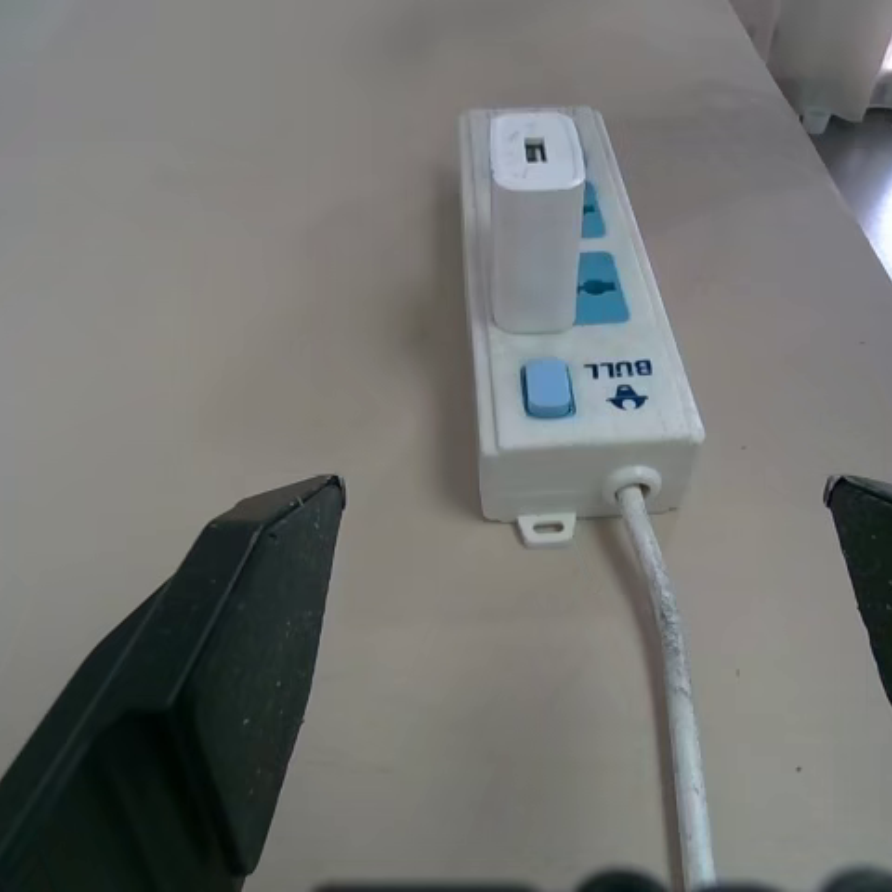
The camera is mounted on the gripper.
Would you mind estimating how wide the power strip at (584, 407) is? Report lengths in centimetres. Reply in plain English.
About 5.5 centimetres across.
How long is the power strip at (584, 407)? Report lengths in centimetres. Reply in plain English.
Maybe 10.7 centimetres.
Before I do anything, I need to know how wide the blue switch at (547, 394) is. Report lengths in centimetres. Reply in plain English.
Around 1.2 centimetres across.
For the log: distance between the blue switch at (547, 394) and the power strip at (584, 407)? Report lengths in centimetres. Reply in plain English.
Roughly 1.0 centimetres.
